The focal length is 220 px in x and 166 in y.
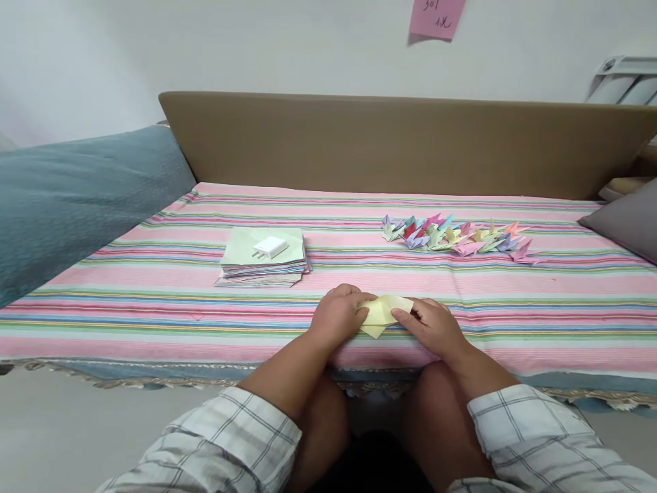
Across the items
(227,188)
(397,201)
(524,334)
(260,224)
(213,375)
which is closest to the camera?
(524,334)

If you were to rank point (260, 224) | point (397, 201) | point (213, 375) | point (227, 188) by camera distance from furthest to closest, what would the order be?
point (227, 188) → point (397, 201) → point (260, 224) → point (213, 375)

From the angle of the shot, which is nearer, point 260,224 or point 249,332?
point 249,332

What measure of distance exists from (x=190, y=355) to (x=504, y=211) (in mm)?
902

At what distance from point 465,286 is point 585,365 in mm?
216

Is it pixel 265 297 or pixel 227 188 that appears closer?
pixel 265 297

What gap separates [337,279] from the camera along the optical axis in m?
0.42

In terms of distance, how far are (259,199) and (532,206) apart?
90.4cm

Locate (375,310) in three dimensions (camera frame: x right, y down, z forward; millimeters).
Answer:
(80, 141, 355)

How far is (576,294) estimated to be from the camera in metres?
0.36

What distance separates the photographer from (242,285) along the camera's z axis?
422 millimetres

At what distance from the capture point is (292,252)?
42.0cm

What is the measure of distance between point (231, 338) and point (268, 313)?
6.5cm

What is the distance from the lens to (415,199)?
69.9cm

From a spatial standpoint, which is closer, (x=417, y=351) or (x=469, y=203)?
(x=417, y=351)

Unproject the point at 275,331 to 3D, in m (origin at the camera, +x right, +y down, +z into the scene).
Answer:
(-0.079, 0.175, 0.352)

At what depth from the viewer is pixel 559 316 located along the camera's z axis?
324 mm

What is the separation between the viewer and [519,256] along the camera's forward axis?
427 millimetres

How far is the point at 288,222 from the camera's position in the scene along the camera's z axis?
0.62 m

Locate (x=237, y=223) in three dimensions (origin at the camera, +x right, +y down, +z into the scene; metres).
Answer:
(-0.243, -0.083, 0.639)

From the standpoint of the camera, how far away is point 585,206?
2.189 feet

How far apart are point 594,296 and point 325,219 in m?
0.63

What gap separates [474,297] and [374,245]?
0.834 ft
